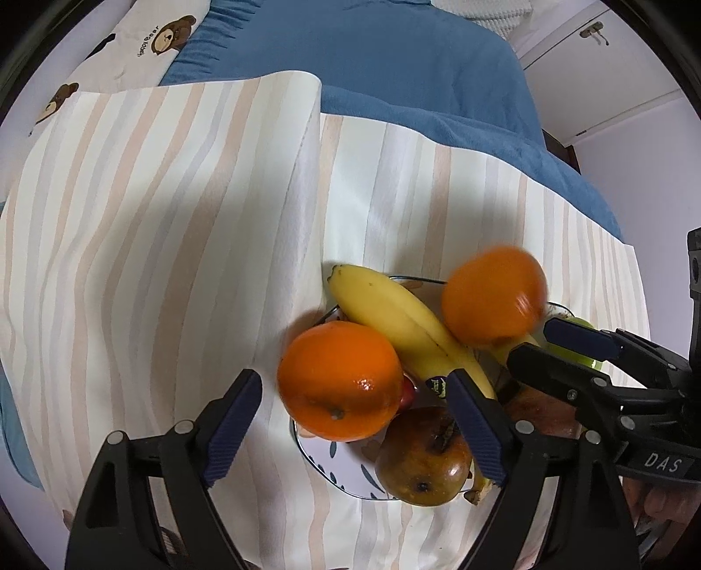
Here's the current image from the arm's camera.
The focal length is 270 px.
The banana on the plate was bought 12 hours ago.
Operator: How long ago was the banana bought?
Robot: The banana was bought 12 hours ago.
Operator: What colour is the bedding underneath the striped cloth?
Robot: The bedding is blue.
Operator: Let me check the distance from the orange at (342,379) to the striped cloth at (153,219). In mm, please. Format: JSON
Robot: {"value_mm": 164}
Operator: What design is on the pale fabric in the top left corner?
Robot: It has brown cartoon bears on it.
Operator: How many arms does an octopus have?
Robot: Eight arms
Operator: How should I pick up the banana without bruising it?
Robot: Gently, with a light grip.
